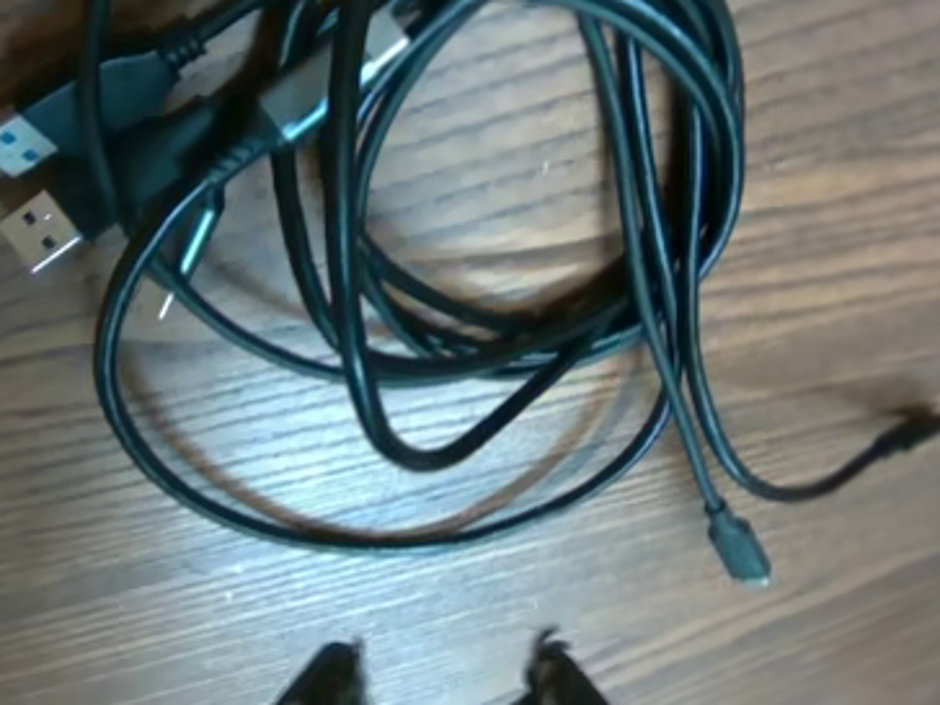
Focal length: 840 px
To get the small connector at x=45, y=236 over to the small plug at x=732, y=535, would it have to go right or left in the image?
1. left
2. right
2. right
In the image, going from the small plug to the small connector, is the direction up or down?
1. down
2. up
2. up
Relative to the small plug, is the small connector farther from or closer to the camera?
1. farther
2. closer
2. closer
